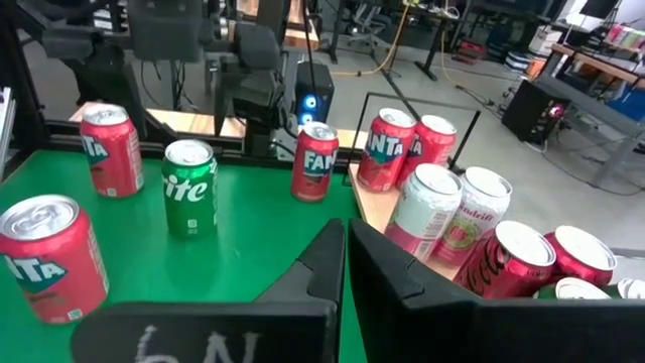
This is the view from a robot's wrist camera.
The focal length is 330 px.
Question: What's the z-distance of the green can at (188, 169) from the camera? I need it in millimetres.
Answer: I'd estimate 376 millimetres.

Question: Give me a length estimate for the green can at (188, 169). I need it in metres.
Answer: 0.13 metres.

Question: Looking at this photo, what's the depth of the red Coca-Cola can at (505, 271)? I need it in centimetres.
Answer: Depth: 29 centimetres.

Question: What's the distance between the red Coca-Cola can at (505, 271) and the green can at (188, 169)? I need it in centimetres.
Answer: Looks like 34 centimetres.

